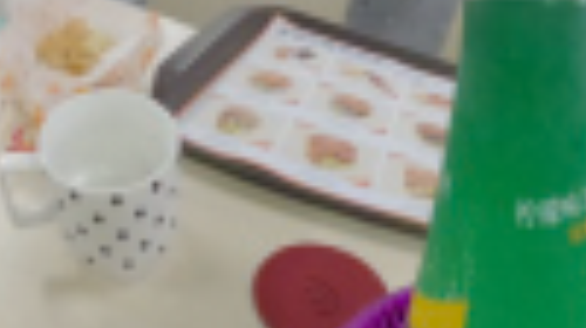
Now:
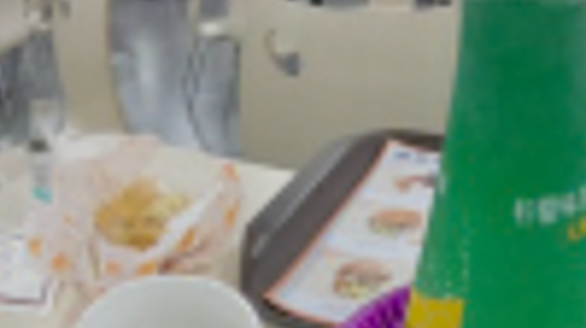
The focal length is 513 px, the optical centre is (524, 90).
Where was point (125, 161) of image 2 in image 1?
[68, 0]
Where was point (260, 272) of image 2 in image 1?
[164, 104]
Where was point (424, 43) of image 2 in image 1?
out of view
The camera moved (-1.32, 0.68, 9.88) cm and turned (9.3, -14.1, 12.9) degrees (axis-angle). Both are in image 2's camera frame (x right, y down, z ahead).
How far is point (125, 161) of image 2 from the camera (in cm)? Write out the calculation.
In image 1: (68, 0)
Lens distortion: too large to triangulate
Depth by eye ≈ 30.7 cm
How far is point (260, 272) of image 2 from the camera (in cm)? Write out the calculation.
In image 1: (164, 104)
Lens distortion: too large to triangulate
Depth by eye ≈ 28.2 cm
